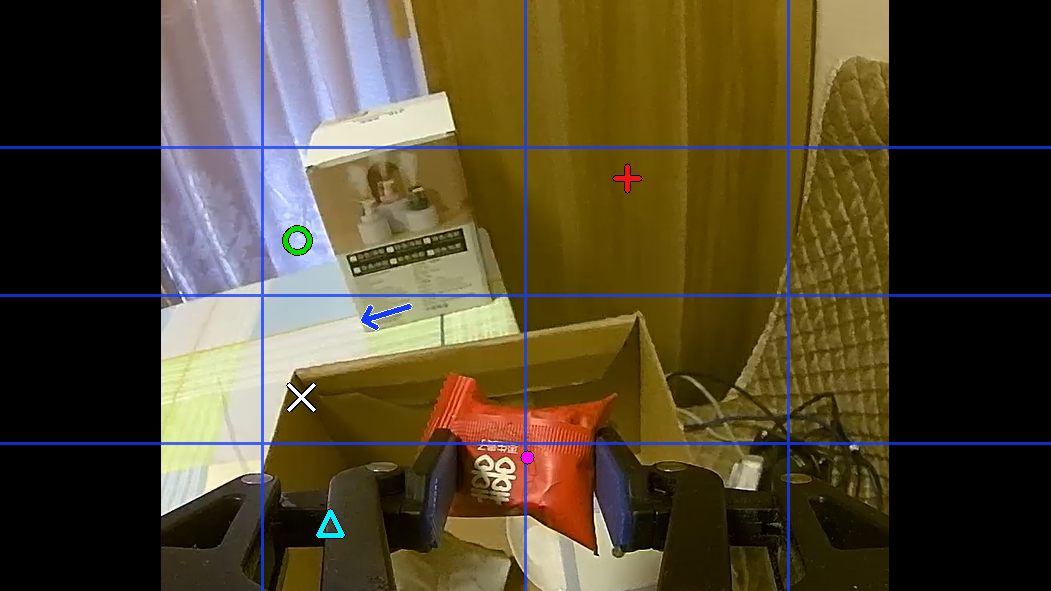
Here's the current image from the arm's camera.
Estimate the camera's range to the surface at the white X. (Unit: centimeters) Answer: 33.1
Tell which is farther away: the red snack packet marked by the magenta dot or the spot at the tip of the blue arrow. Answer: spot at the tip of the blue arrow
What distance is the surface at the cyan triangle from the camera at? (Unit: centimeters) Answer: 7.8
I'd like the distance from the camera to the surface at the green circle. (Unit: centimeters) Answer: 155.1
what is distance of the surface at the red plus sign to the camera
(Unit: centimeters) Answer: 70.3
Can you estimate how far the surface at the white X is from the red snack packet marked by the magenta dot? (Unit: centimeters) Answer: 24.2
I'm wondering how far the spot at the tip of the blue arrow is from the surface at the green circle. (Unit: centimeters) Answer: 113.2
